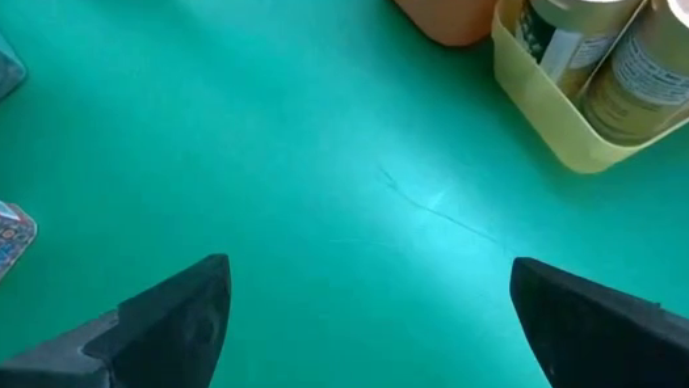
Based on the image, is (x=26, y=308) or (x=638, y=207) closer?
(x=638, y=207)

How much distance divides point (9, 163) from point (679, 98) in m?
0.522

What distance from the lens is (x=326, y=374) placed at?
28.9 cm

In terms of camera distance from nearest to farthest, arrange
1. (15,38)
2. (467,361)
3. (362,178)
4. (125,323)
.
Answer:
(125,323) < (467,361) < (362,178) < (15,38)

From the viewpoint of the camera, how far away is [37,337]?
1.090 ft

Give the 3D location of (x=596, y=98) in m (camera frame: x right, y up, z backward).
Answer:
(0.168, 0.063, -0.285)

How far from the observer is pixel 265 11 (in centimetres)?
39.1

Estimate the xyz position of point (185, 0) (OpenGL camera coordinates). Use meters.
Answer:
(-0.155, 0.189, -0.412)

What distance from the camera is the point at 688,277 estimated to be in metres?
0.270

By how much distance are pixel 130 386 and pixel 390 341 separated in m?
0.247

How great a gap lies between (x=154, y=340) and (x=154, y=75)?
0.380 metres

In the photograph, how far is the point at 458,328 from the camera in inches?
11.17

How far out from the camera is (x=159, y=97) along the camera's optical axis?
0.382 m

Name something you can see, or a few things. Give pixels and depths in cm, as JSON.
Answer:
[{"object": "yellow-green tray", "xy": [554, 119], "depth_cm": 27.4}]

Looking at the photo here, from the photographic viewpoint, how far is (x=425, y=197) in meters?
0.314

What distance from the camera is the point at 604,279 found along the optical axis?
27.7 cm

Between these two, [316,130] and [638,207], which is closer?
[638,207]

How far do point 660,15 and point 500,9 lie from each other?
9.1 centimetres
